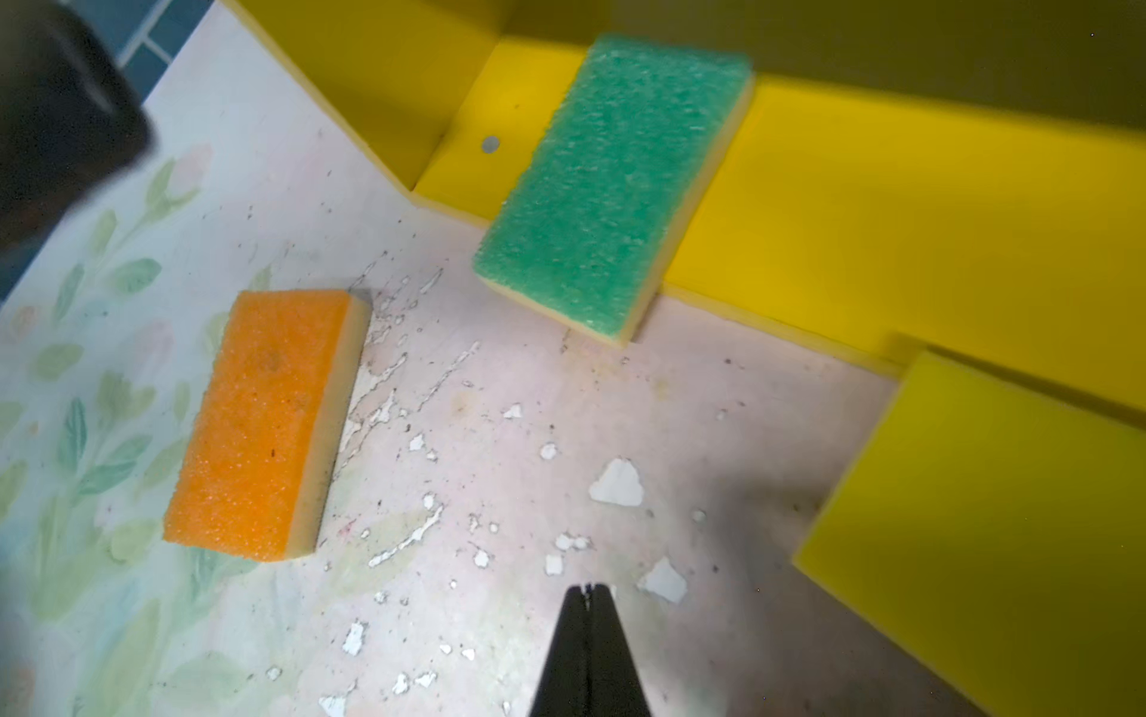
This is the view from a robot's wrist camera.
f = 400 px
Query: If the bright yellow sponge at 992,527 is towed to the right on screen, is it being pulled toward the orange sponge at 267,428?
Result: no
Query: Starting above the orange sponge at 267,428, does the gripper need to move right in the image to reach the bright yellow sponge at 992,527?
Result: yes
